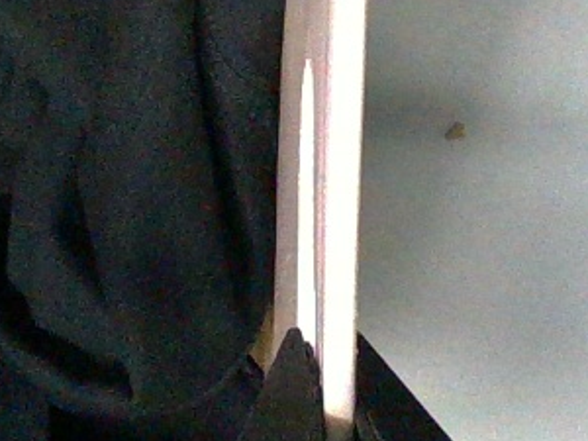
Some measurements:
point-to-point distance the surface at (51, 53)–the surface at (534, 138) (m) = 0.217
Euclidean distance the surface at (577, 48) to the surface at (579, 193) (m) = 0.064
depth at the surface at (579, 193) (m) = 0.353
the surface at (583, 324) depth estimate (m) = 0.354
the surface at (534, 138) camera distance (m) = 0.351
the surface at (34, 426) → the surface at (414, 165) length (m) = 0.191
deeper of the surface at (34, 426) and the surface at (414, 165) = surface at (414, 165)
